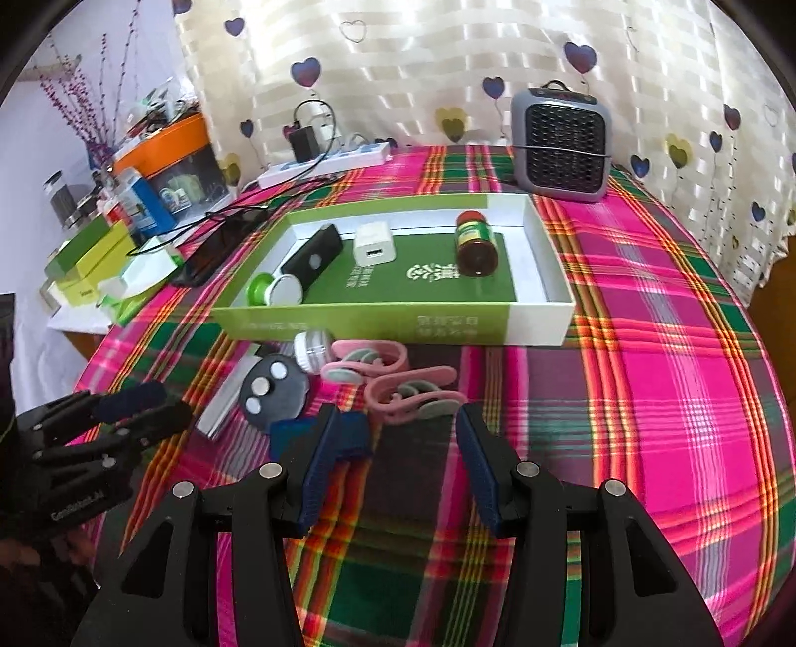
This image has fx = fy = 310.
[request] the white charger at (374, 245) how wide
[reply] 3.2 centimetres.
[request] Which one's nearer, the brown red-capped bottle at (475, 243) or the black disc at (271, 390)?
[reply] The black disc.
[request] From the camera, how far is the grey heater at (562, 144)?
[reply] 24.3 centimetres.
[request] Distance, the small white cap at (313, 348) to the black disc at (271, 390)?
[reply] 3.4 centimetres.
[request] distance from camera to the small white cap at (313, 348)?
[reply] 16.8 centimetres.
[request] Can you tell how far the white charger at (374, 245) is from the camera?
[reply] 23.8 centimetres.
